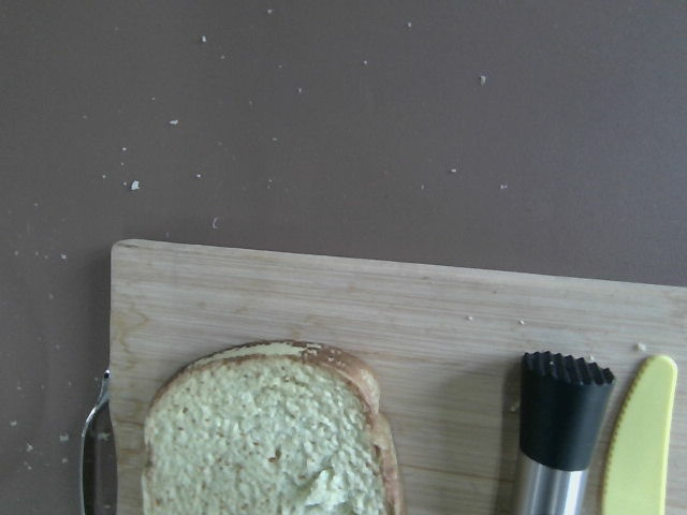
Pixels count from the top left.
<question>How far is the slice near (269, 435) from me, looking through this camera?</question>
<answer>208 millimetres</answer>
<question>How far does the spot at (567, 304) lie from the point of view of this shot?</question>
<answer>195 millimetres</answer>
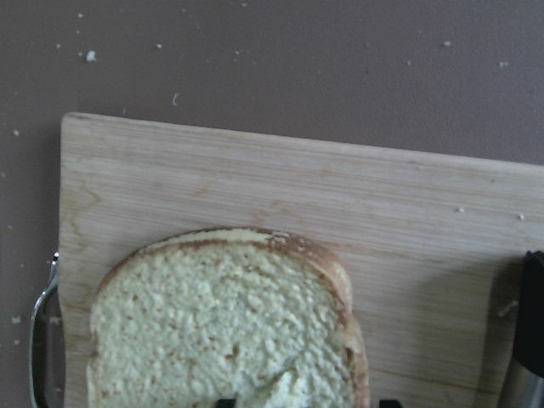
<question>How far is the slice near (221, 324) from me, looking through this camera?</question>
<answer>150 millimetres</answer>
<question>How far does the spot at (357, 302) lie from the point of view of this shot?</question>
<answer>148 millimetres</answer>
